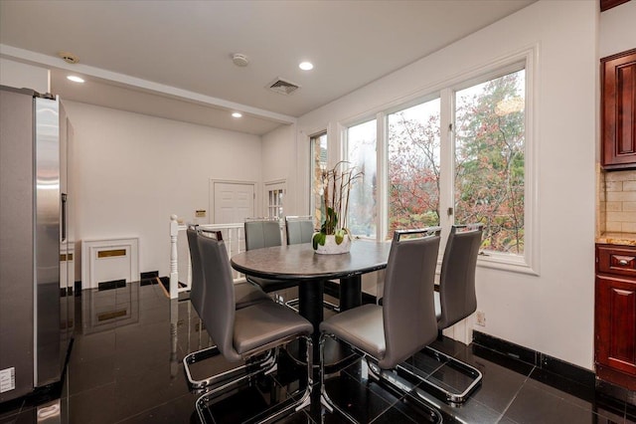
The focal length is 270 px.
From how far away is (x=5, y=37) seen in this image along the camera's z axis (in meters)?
2.45

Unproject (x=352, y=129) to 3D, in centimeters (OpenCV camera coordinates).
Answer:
(51, -121, 397)

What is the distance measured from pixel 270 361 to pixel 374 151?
8.92 ft

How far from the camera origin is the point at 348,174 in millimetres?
3896

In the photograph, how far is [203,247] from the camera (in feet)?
4.82

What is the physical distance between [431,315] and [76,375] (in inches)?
96.9

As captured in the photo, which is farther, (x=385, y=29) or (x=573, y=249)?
(x=385, y=29)

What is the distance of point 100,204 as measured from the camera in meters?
4.23

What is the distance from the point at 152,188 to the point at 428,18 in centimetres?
467

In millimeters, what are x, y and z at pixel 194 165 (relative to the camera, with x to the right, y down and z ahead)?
(-2344, -876, 5086)

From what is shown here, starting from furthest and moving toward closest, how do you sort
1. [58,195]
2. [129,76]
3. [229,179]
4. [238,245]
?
[229,179]
[238,245]
[129,76]
[58,195]

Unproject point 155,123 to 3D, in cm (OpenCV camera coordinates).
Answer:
(-283, -153, 468)

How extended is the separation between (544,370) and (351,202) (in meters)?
2.64

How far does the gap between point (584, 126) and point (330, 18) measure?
208 centimetres

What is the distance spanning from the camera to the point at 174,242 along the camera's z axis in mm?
3598

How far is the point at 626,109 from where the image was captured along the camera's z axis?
1.77m

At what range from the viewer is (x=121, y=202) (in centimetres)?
439

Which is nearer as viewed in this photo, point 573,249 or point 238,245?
point 573,249

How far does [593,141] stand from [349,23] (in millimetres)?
2045

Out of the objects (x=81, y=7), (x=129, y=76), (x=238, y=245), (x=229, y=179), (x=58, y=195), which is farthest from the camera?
(x=229, y=179)

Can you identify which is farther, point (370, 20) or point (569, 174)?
point (370, 20)

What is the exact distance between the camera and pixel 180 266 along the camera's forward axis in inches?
197

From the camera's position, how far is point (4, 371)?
161cm
